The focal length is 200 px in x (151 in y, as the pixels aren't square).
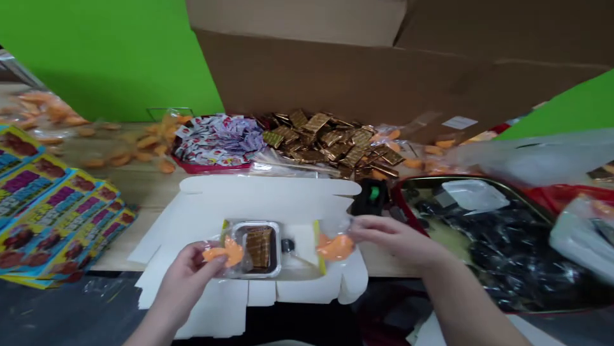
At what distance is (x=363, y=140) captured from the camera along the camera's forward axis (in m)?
0.671

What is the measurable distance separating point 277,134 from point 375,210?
365 mm

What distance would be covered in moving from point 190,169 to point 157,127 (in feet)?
0.904

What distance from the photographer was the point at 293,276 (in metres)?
0.367

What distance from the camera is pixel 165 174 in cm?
52.2

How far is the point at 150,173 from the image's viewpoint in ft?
1.693

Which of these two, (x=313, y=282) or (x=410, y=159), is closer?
(x=313, y=282)

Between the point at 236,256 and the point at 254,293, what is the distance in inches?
5.25

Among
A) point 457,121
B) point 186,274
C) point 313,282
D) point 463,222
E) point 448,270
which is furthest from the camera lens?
point 457,121

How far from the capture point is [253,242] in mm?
383

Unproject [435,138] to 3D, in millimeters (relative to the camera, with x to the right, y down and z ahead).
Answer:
(418, -151, 737)

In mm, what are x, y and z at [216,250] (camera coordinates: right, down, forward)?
(-135, 153, 278)

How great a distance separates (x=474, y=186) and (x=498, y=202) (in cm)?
6.7

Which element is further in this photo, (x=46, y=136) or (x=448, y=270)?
(x=46, y=136)

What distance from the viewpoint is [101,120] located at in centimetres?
63.7

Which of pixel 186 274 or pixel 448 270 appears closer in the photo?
pixel 186 274

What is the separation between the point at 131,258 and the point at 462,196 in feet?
2.636

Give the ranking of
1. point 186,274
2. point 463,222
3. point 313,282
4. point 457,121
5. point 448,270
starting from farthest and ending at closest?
point 457,121, point 463,222, point 313,282, point 448,270, point 186,274

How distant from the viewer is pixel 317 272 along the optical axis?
0.382 metres

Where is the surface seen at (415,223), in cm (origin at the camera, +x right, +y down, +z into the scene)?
(23.2, 14.7, 46.7)

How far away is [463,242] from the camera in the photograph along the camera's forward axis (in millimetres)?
516

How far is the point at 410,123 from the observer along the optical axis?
2.257 feet

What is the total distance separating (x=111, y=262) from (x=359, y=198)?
56.7 centimetres
